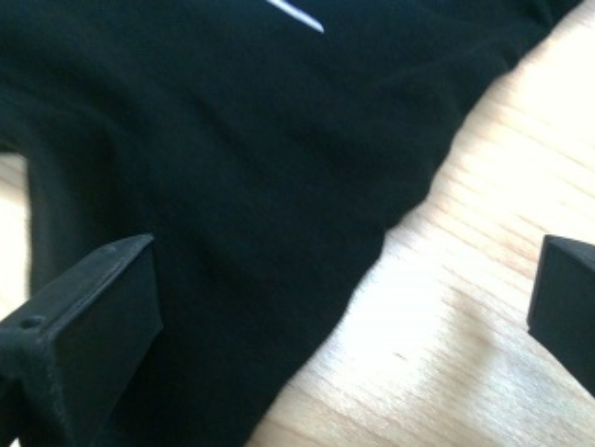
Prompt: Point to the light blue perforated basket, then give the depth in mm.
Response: I can't spot any light blue perforated basket.

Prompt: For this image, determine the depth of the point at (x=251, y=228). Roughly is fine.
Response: About 97 mm from the camera.

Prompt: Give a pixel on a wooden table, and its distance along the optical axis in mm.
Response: (x=564, y=159), 128 mm

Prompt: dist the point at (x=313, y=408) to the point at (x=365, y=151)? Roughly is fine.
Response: Around 67 mm.

